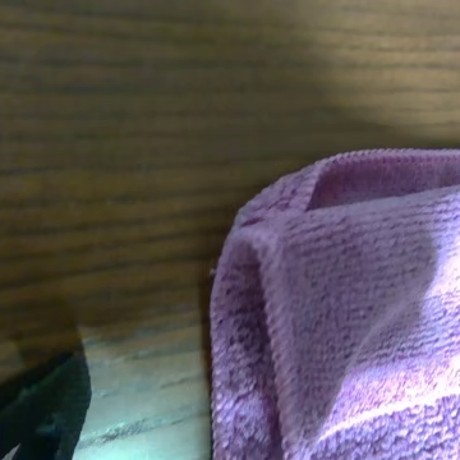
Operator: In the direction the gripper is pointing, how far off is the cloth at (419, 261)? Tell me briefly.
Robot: I'd say 2.0cm.
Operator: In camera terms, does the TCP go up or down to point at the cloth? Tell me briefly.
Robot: Camera frame says up.
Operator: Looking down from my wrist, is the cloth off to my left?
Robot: No
